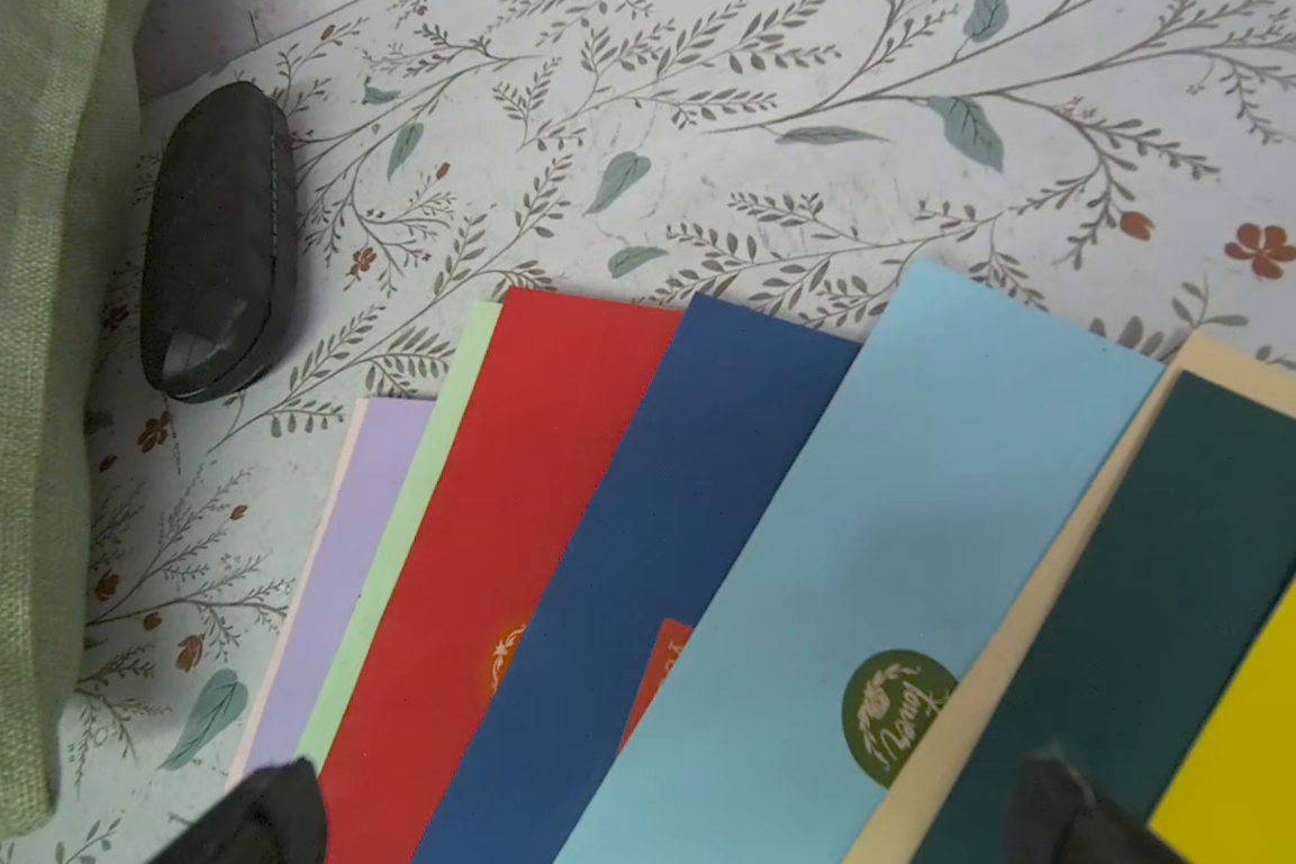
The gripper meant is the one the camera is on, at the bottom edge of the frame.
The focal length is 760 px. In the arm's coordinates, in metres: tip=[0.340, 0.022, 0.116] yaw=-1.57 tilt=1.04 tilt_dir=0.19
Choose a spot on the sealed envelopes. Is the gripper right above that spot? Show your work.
Sealed envelopes: at (762, 600)
Where the gripper would land: (806, 845)
Offset right in the image: about -0.007 m
Offset up in the image: about 0.055 m
Image right, in the arm's axes = (cos(yaw), sin(yaw)) = (cos(-1.57), sin(-1.57)) = (0.001, -1.000)
Image up, in the arm's axes = (-sin(yaw), cos(yaw)) = (1.000, 0.001)
Move = offset right * image right + offset up * image up = -0.007 * (0.001, -1.000) + 0.055 * (1.000, 0.001) = (0.055, 0.007) m
New position = tip + move = (0.340, 0.022) + (0.055, 0.007) = (0.395, 0.029) m
Distance to move = sqrt(0.055^2 + 0.007^2) = 0.055 m
Lined up (within 0.02 m)? 0.055 >= 0.02, so no
